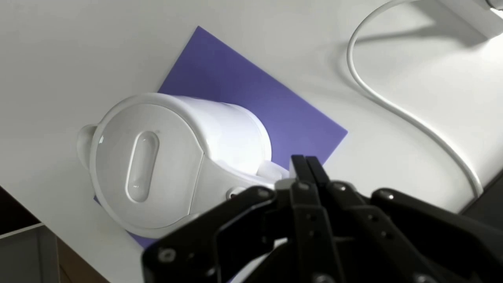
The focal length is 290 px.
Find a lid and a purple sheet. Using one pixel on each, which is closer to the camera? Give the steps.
Lid: at (145, 148), depth ≈ 23.9 cm
Purple sheet: at (213, 75), depth ≈ 41.5 cm
Comparison: 23.9 < 41.5
Closer: lid
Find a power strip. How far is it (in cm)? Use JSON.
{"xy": [482, 17], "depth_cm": 30.1}
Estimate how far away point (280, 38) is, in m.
0.387
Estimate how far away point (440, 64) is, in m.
0.337
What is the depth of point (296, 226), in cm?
9.3
